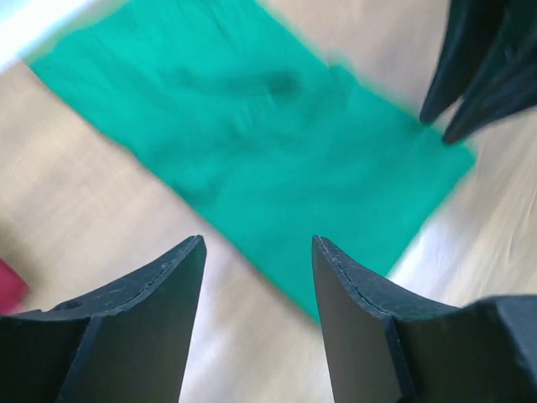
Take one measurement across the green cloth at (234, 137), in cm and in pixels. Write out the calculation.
Real size: about 20.1 cm
Edge pixels: (182, 198), (311, 51)
Apparent size = sqrt((311 - 182)^2 + (198 - 51)^2) = 196 px
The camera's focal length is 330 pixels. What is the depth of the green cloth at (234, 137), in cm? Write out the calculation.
Depth = focal length * real size / apparent size = 330 * 20.1 / 196 = 33.8 cm
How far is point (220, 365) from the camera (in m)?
0.270
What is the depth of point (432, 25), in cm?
36.1
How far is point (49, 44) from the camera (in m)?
0.325
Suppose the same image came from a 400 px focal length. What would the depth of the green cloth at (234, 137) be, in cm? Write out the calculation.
Depth = focal length * real size / apparent size = 400 * 20.1 / 196 = 41.0 cm
